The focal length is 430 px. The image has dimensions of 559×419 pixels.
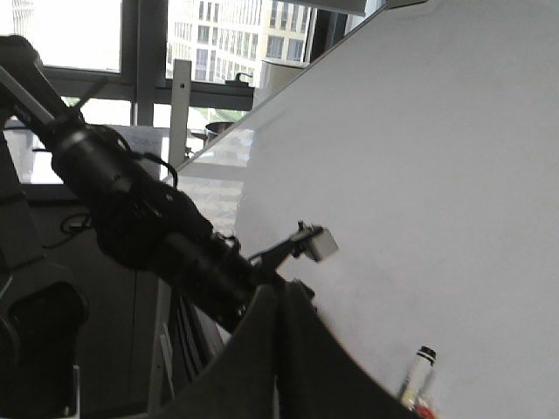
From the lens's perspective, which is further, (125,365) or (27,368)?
(125,365)

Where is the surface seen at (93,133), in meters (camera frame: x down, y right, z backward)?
(-0.054, -0.151, -0.343)

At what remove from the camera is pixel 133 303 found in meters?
1.143

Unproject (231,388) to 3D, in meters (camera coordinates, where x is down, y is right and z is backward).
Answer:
(0.030, -0.008, -0.069)

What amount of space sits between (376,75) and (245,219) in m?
0.325

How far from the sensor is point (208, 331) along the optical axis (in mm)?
538

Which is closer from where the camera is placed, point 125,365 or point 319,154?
point 319,154

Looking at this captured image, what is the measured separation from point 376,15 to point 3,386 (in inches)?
34.06

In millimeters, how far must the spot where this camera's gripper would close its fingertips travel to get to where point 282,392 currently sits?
39

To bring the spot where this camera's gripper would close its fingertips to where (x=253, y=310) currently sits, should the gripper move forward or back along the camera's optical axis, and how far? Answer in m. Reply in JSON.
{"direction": "back", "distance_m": 0.019}

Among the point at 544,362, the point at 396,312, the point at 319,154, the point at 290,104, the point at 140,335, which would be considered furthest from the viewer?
the point at 140,335

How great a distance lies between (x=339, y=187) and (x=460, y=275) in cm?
22.5

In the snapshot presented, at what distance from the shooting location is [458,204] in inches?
17.55

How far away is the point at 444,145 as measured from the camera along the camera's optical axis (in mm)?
514

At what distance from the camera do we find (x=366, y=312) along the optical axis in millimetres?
430

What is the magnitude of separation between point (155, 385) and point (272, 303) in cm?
129.6

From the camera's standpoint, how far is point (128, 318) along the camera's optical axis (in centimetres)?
115.5

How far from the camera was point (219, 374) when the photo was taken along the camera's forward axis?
0.243 ft

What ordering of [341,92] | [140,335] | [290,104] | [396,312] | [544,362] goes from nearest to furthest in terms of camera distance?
[544,362], [396,312], [341,92], [290,104], [140,335]

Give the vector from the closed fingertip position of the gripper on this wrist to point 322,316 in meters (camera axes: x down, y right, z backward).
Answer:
(0.093, 0.042, -0.343)

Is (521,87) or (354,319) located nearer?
(354,319)

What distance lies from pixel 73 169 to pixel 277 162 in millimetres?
428

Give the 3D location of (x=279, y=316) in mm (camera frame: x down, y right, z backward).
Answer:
(26, -1, -96)

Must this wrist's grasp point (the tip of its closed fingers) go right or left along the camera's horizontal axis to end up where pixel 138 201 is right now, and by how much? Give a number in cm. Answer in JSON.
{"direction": "left", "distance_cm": 10.9}

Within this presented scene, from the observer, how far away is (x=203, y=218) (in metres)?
0.357

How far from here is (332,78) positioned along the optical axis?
0.813 m

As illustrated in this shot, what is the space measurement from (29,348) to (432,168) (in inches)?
19.24
